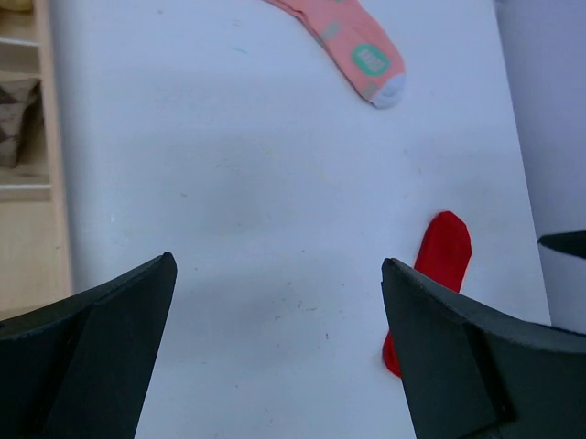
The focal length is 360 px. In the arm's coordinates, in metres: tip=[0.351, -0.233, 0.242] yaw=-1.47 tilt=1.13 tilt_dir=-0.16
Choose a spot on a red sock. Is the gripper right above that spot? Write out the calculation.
Red sock: pixel (444, 255)
Going straight down, the gripper lands at: (173, 275)
Offset right in the picture ≈ 0.365 m
Offset up in the picture ≈ 0.037 m
Picture right, in the arm's axes = (cos(yaw), sin(yaw)) = (cos(-1.47), sin(-1.47)) = (0.101, -0.995)
Picture up, in the arm's axes = (-sin(yaw), cos(yaw)) = (0.995, 0.101)
Move = offset right × picture right + offset up × picture up = 0.365 × (0.101, -0.995) + 0.037 × (0.995, 0.101) = (0.074, -0.359) m
Target = tip + move = (0.351, -0.233) + (0.074, -0.359) = (0.425, -0.592) m
Length of the move = √(0.074² + (-0.359)²) = 0.367 m
Lined up (within 0.02 m)? 0.367 ≥ 0.02, so no
